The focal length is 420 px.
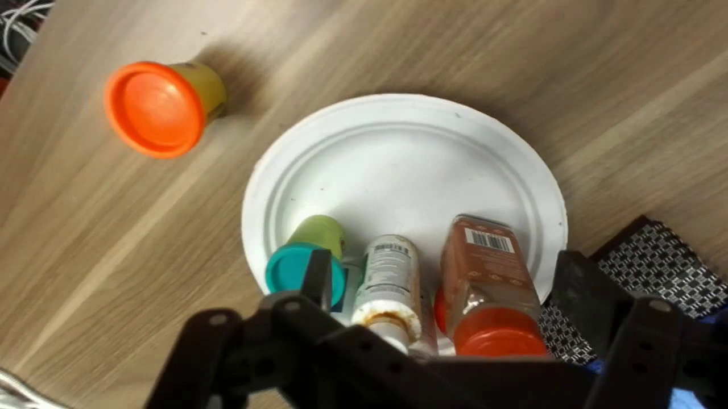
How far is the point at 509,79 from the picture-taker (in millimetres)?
245

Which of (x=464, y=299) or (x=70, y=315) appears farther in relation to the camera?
(x=70, y=315)

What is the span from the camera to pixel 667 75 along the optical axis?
9.24 inches

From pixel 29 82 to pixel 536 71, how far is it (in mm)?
325

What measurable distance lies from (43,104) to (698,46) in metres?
0.405

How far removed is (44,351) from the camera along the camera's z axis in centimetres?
40.8

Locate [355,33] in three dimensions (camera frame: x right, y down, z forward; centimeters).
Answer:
(-0.6, -10.1, 24.2)

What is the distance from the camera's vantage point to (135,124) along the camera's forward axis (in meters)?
0.229

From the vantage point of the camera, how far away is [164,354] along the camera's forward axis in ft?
1.280

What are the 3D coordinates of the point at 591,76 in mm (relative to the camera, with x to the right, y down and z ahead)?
(129, -75, 239)

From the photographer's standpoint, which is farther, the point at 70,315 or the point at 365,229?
the point at 70,315

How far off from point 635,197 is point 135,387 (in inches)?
18.52

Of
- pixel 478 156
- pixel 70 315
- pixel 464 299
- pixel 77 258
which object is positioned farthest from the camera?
pixel 70 315

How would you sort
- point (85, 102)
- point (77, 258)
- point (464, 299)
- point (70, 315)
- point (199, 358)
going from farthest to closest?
point (70, 315) → point (77, 258) → point (85, 102) → point (464, 299) → point (199, 358)

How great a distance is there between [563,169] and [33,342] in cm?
49.4

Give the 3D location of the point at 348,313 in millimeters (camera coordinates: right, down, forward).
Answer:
(-12, 70, 273)

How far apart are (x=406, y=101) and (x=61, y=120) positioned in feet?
0.787

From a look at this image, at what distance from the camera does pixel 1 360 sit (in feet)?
1.390

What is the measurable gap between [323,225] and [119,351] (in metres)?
0.262

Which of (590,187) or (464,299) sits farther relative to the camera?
(590,187)

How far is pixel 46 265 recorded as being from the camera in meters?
0.354

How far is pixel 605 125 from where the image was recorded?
25.1 centimetres

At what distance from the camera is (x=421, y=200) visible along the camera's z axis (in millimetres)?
286
